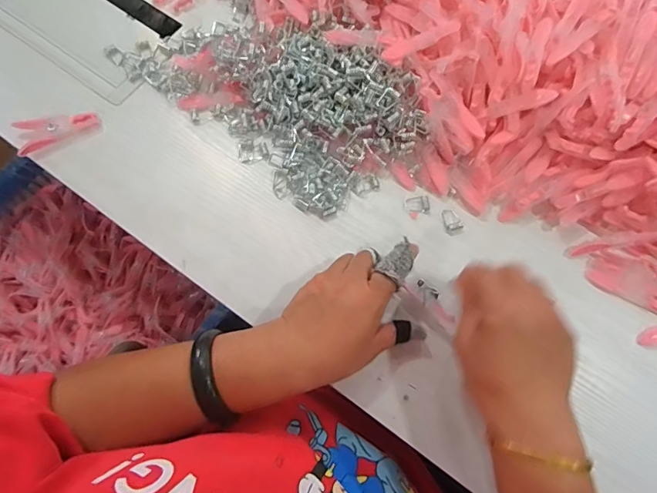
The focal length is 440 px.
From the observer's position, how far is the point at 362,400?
14.58 inches

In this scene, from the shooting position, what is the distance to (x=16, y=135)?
455mm

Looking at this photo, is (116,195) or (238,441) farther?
(116,195)

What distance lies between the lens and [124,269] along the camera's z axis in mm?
812

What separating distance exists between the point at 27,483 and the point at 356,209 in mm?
312

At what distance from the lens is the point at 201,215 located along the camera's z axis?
16.76 inches

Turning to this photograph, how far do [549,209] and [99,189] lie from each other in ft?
1.41

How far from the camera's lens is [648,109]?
392 mm

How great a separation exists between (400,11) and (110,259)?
0.65 metres

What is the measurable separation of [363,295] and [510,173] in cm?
20.6

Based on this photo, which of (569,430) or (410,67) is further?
(410,67)

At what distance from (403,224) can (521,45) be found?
193mm

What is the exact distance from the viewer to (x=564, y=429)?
28.9 cm

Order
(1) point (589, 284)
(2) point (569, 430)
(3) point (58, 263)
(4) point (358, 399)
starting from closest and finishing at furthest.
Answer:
(2) point (569, 430)
(4) point (358, 399)
(1) point (589, 284)
(3) point (58, 263)

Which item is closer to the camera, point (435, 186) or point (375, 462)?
point (375, 462)

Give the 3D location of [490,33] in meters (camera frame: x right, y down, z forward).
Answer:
(0.150, -0.197, 0.411)

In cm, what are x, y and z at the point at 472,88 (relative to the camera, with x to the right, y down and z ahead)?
(13.8, -15.1, 42.7)

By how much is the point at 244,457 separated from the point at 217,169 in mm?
266

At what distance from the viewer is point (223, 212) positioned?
0.43 meters

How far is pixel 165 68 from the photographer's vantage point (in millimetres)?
472

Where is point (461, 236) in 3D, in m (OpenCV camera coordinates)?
(0.125, -0.009, 0.418)

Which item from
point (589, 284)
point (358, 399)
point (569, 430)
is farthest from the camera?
point (589, 284)

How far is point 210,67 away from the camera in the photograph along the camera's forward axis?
45.3 cm
